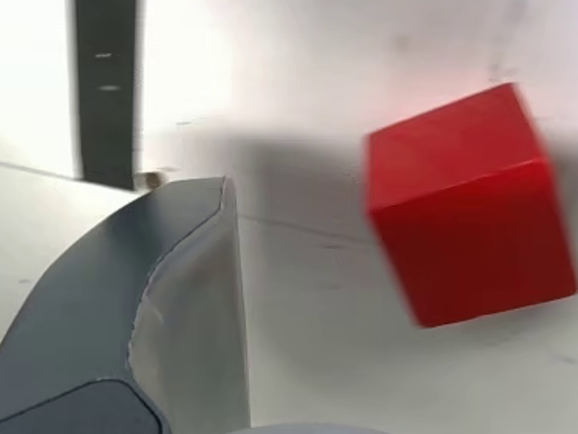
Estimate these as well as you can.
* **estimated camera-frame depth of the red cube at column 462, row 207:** 137 mm.
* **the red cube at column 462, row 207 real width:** 39 mm.
